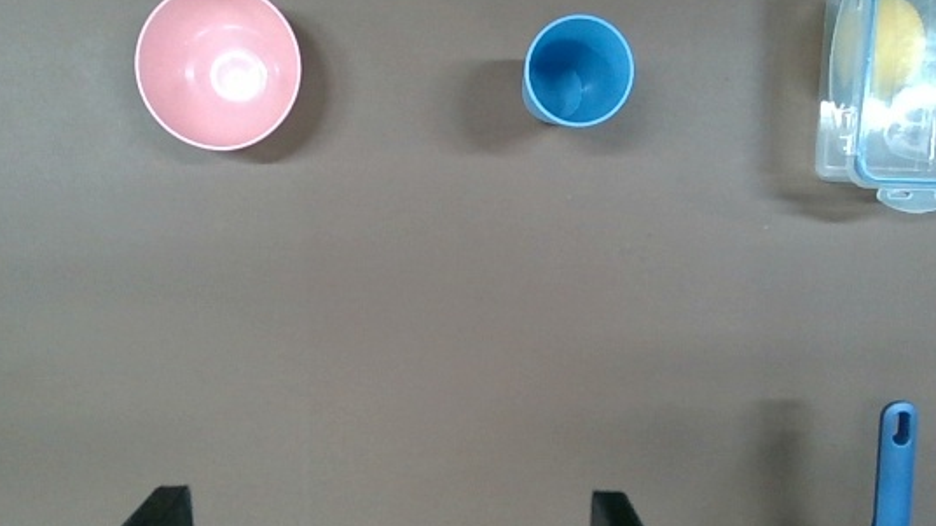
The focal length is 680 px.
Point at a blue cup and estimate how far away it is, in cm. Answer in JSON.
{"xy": [580, 69], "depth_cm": 59.3}
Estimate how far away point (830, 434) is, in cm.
64.8
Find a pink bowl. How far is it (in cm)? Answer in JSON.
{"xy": [219, 65], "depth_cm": 58.8}
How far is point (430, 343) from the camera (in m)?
0.629
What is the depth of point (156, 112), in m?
0.555
